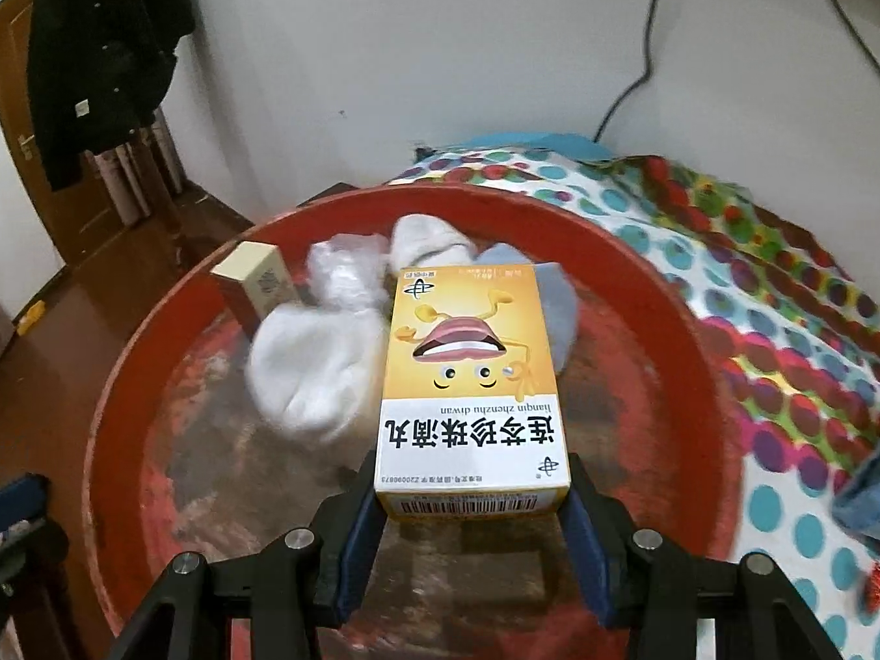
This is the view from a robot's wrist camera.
the yellow medicine box at pixel <469, 387> real width: 5.0 centimetres
the pale blue sock at pixel <553, 304> depth: 17.6 centimetres
distant one of the round red tray at pixel <680, 334>, the yellow medicine box at pixel <469, 387>: The round red tray
